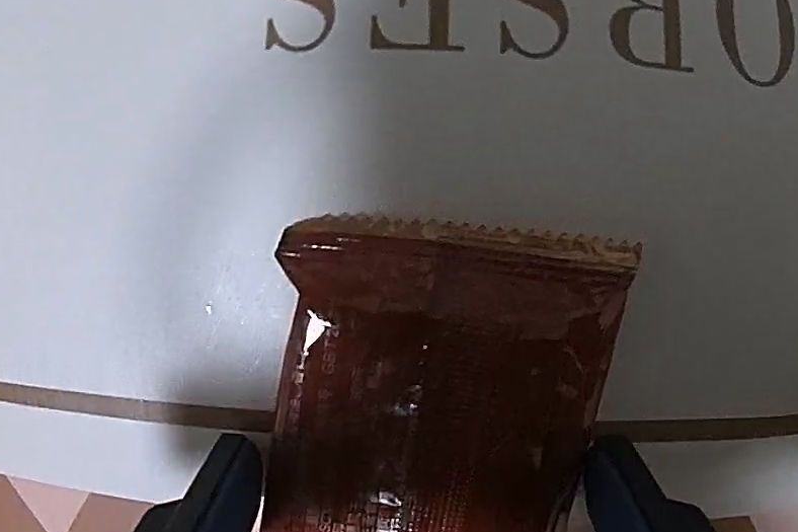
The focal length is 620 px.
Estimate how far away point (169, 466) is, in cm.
12.2
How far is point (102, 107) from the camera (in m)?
0.11
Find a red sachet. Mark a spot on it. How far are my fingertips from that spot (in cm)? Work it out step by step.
Where the fingertips would meet: pixel (417, 441), depth: about 13.1 cm
Red sachet: pixel (450, 357), depth: about 11.3 cm
Ahead = object depth - fingertip depth = 11.3 - 13.1 = -1.8 cm
Right of the fingertips: about 0.6 cm
Down from the fingertips: about -2.1 cm
Distance = sqrt(ahead^2 + right^2 + down^2) = sqrt((-1.8)^2 + 0.6^2 + (-2.1)^2) = 2.8 cm
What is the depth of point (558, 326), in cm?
11.1
